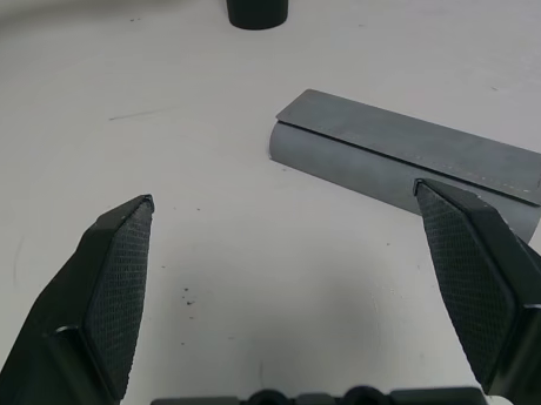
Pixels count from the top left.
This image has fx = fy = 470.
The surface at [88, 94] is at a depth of 37.0 cm.
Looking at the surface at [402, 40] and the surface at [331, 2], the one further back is the surface at [331, 2].
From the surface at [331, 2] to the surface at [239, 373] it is 41.1 cm.
